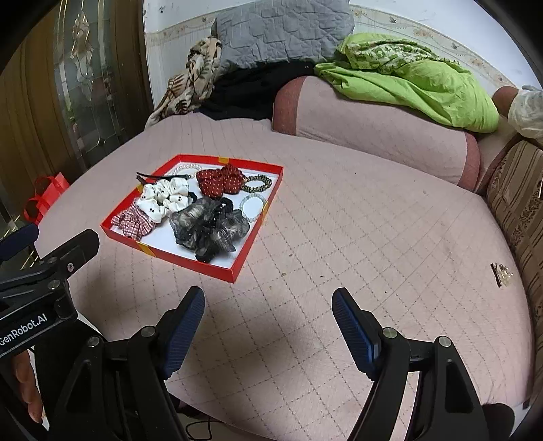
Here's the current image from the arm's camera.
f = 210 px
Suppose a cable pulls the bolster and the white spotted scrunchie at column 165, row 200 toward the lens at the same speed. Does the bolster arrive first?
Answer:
no
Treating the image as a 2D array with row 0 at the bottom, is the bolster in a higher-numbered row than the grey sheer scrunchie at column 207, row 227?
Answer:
yes
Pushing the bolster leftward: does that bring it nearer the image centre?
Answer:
yes
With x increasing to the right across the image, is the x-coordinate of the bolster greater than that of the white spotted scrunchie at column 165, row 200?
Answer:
yes
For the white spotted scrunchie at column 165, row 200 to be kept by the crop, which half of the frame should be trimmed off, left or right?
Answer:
right
